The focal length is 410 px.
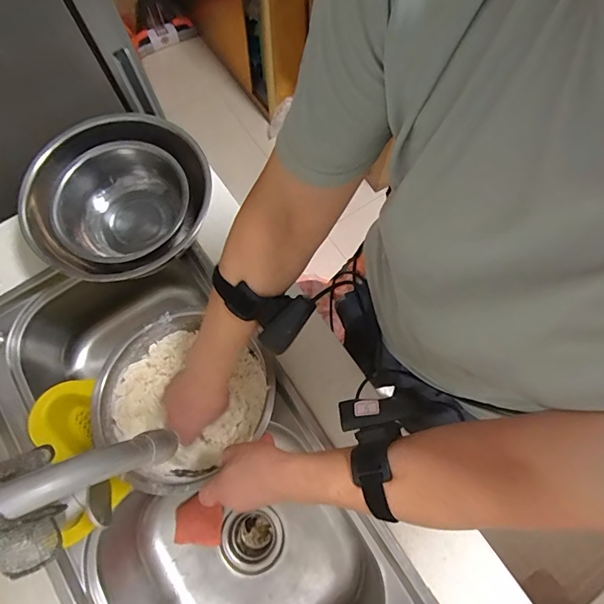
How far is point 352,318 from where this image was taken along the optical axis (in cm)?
65.4

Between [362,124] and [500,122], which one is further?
[362,124]

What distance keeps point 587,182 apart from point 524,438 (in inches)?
7.82

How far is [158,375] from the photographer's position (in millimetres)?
616

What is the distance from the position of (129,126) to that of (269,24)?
930 millimetres

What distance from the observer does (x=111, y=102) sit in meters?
1.088

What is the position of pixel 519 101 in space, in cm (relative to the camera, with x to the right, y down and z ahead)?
(10.3, -9.5, 19.5)

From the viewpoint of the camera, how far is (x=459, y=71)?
0.212 m

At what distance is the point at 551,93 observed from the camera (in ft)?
0.602

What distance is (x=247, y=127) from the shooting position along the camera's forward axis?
199.4 cm

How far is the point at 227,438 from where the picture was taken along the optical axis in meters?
0.589

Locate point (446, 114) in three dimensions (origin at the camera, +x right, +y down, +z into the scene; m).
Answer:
(0.080, -0.104, 0.230)

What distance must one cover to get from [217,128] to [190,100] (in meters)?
0.161

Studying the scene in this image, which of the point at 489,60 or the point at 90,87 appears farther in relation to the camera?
the point at 90,87

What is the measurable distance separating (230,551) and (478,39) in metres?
0.784

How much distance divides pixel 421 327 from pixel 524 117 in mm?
271

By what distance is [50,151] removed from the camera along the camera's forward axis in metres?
0.621

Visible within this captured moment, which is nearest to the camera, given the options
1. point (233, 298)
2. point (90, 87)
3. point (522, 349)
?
point (522, 349)

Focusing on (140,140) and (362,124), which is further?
(140,140)

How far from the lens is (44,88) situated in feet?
3.004

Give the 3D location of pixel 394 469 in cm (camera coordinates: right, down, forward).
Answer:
(7.8, 14.2, 35.0)

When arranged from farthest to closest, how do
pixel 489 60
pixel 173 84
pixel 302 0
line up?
pixel 173 84 → pixel 302 0 → pixel 489 60

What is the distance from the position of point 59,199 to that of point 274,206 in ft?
1.416
